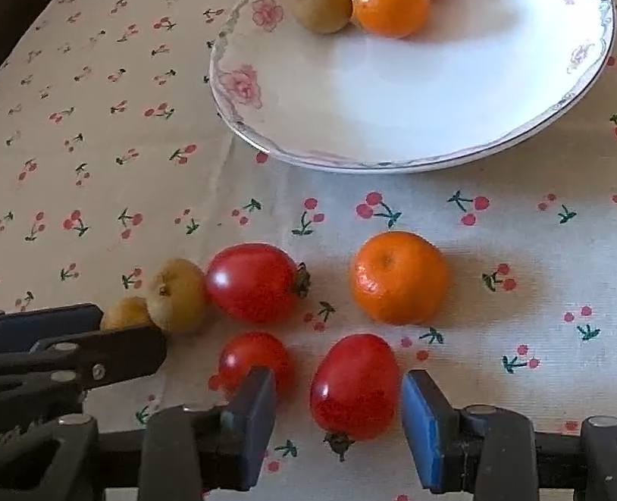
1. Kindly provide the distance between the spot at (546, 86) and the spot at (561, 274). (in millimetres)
82
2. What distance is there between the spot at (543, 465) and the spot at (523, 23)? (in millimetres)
221
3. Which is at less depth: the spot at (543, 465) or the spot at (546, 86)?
spot at (543, 465)
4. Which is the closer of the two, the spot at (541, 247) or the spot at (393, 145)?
spot at (541, 247)
